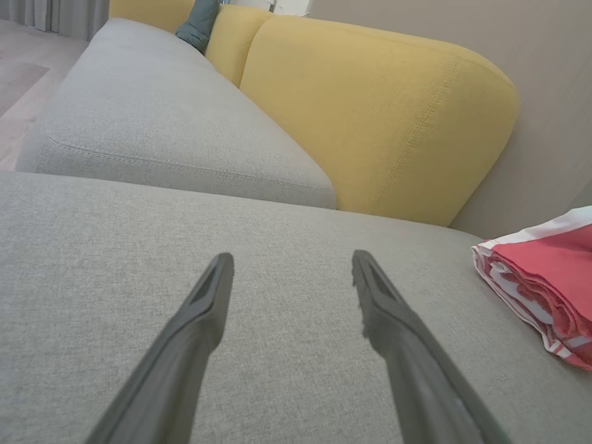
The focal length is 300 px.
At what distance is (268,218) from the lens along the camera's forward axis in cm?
34.1

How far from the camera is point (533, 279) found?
330mm

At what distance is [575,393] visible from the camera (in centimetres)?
26.4

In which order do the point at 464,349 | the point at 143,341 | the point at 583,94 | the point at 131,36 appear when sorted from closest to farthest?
the point at 143,341
the point at 464,349
the point at 583,94
the point at 131,36

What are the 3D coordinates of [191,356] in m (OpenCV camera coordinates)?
(-0.024, 0.031, 0.068)

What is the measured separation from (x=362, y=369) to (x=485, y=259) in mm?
288

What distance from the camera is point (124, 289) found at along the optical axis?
7.18 inches

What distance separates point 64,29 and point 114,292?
3629 mm

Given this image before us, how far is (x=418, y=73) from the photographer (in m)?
0.59

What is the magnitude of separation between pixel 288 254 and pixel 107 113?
41.3 cm

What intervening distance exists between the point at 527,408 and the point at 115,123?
0.60 meters

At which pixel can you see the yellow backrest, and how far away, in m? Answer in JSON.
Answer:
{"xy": [377, 111], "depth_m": 0.659}

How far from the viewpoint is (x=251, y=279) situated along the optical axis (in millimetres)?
231

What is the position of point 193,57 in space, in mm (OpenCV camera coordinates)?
(-503, -814, 1497)

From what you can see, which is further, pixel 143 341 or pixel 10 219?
pixel 10 219

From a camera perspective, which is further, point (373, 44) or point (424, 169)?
point (373, 44)

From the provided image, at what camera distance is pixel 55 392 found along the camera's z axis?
123mm

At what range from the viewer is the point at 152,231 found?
243mm
